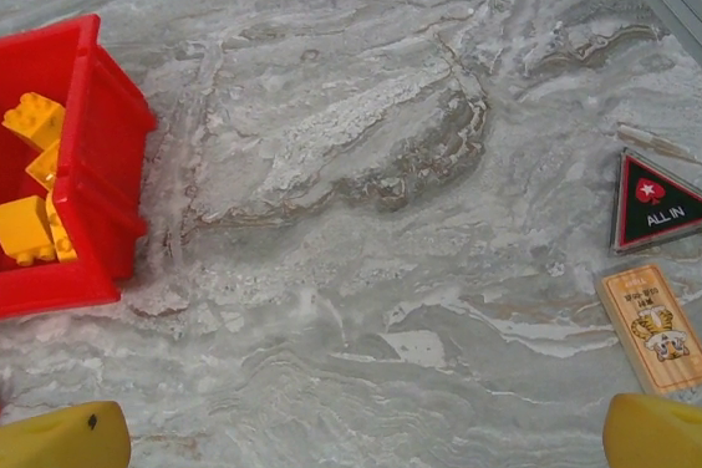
> To approach the yellow brick @ (34, 120) from the side facing the pale orange card @ (671, 361), do I come in from the left or right, in the camera view? Return JSON.
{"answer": "right"}
> For a time-of-flight sensor at the lens, would the yellow brick @ (34, 120) or the pale orange card @ (671, 361) return its echo later? Answer the yellow brick @ (34, 120) or the pale orange card @ (671, 361). Return JSON.
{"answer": "the yellow brick"}
> Should someone behind the camera, looking the same way, grab the yellow brick @ (34, 120) with their left or right hand to avoid reaching across their body? Return JSON.
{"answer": "left"}
> If someone blew on the pale orange card @ (671, 361) from the side facing away from the middle of the photo, which way would it drift in the image, left or right? Return JSON.
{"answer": "left"}
> Compared with the yellow brick @ (34, 120), does the pale orange card @ (671, 361) have more room between it and the photo's top edge? Return JSON.
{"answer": "yes"}
